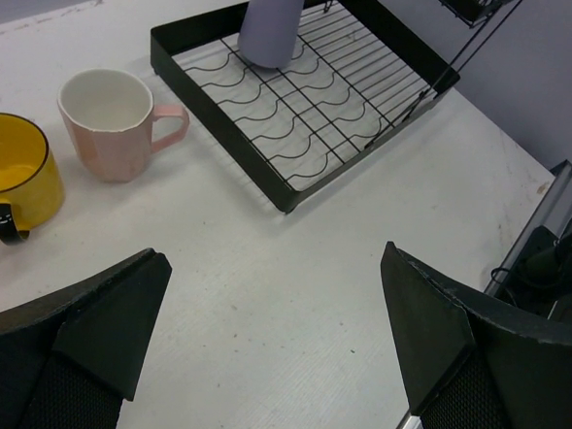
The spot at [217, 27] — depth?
It's 54.6 centimeters away.
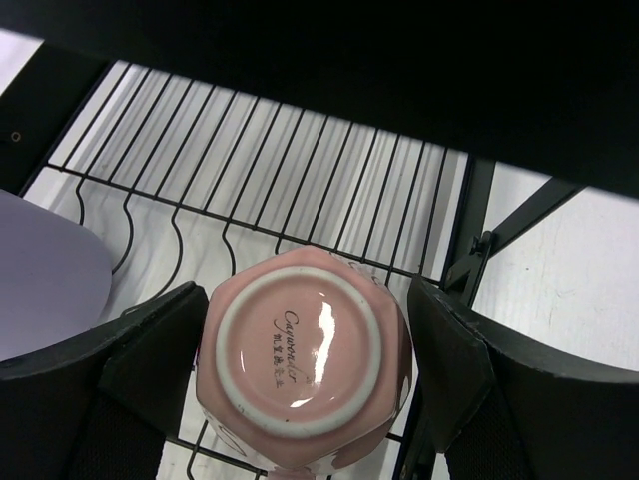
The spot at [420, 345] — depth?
It's 12.1 centimeters away.
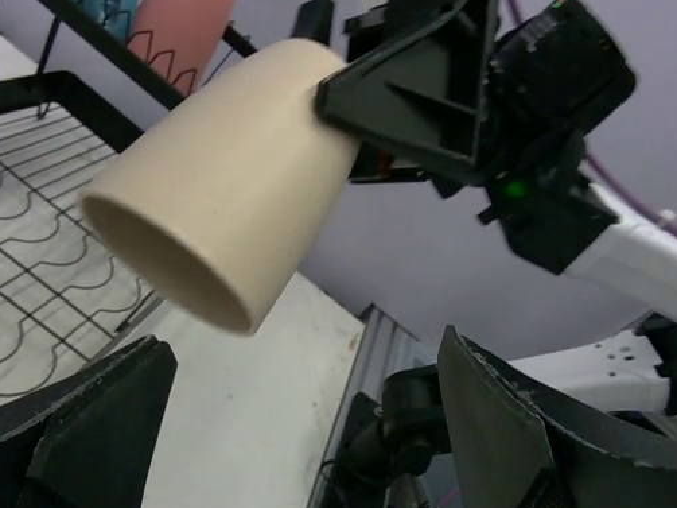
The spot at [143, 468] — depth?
It's 12.9 centimeters away.
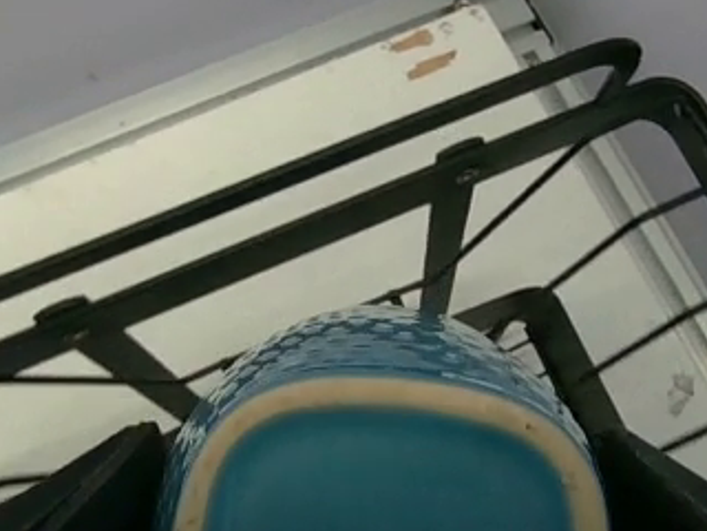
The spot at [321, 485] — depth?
It's 10.2 centimeters away.
